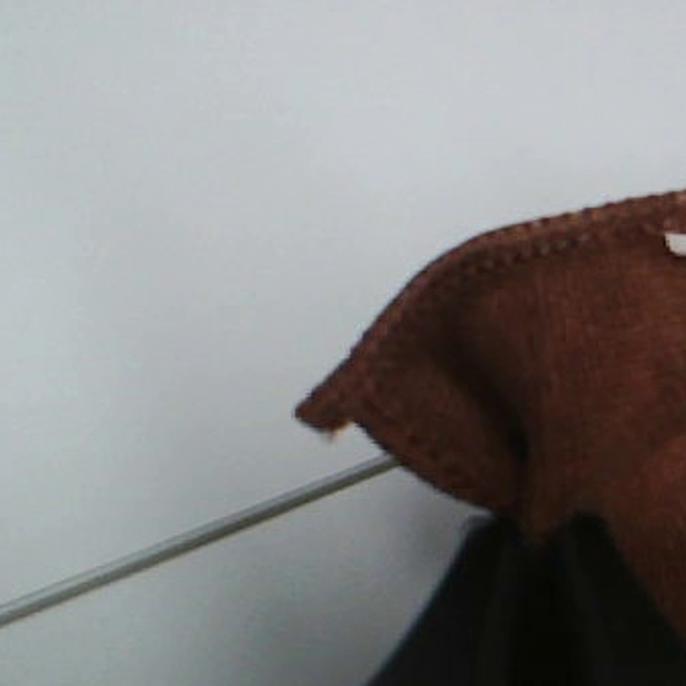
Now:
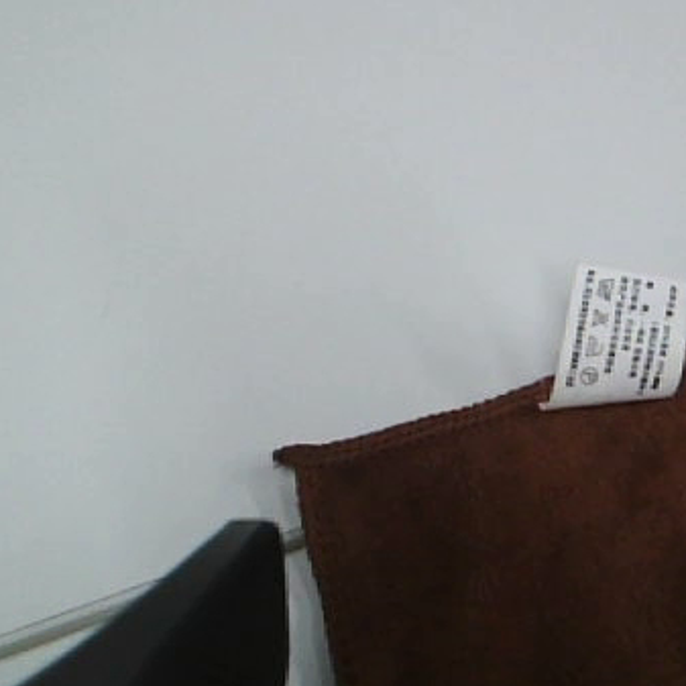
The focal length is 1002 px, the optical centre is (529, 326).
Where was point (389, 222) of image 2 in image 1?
[278, 236]
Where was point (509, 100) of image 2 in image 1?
[389, 116]
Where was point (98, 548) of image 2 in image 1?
[14, 548]
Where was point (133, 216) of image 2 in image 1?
[32, 234]
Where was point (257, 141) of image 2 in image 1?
[150, 158]
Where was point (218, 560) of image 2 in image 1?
on the gripper
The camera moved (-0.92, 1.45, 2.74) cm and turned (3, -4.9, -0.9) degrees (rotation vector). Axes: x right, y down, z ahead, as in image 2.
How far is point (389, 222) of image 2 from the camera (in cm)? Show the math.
In image 1: (278, 236)
Lens distortion: small
Without the rotation = (278, 236) rotated by (-3, 4.9, 0.9) degrees = (369, 287)
Parallax in y = 287 - 222 = 65 px
Pixels from centre = 287 - 326 = -39 px
Depth = (focal length * move down - pixels from centre * move ahead) / parallax = (1002 * 1.45 - (-39) * 2.74) / 65 = (1452.9 - (-106.86)) / 65 = 1559.76 / 65 = 24.0 cm
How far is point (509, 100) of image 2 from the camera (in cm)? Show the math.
In image 1: (389, 116)
Lens distortion: small
Without the rotation = (389, 116) rotated by (-3, 4.9, 0.9) degrees = (479, 170)
Parallax in y = 170 - 100 = 70 px
Pixels from centre = 170 - 326 = -156 px
Depth = (focal length * move down - pixels from centre * move ahead) / parallax = (1002 * 1.45 - (-156) * 2.74) / 70 = (1452.9 - (-427.44)) / 70 = 1880.34 / 70 = 26.9 cm
